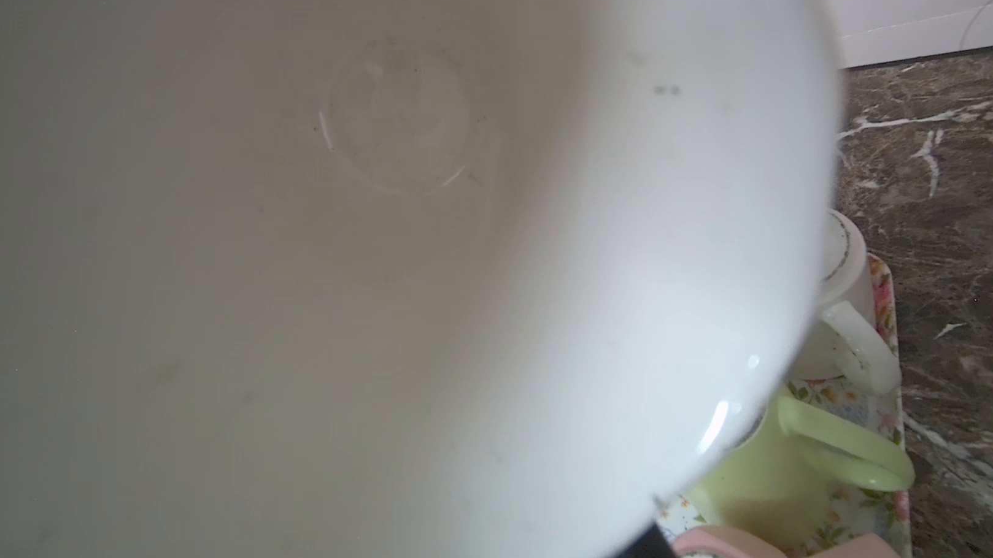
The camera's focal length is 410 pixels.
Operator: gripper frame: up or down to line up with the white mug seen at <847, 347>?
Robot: down
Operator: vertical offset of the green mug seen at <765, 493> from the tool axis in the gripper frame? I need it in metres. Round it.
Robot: 0.11 metres down
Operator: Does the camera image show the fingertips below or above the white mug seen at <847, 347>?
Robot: below
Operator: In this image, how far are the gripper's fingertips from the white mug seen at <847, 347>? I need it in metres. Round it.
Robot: 0.22 metres
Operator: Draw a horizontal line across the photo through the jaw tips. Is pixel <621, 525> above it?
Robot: no
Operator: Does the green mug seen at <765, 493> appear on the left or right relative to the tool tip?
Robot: right
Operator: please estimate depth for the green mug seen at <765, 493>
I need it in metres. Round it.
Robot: 0.19 metres
